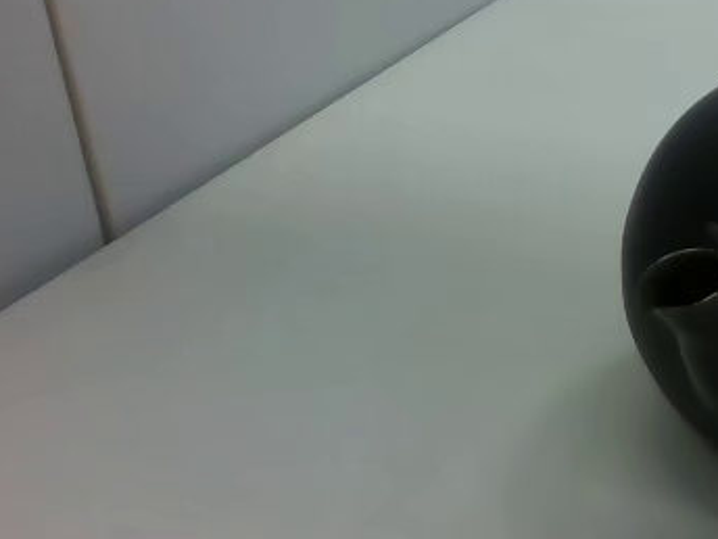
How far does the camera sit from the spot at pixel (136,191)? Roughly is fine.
50cm

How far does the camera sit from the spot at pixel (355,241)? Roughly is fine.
46cm

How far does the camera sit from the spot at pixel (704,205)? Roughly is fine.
27cm

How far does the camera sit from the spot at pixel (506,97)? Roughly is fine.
57cm

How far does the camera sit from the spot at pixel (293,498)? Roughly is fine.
32cm

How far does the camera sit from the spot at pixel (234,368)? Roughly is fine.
39cm

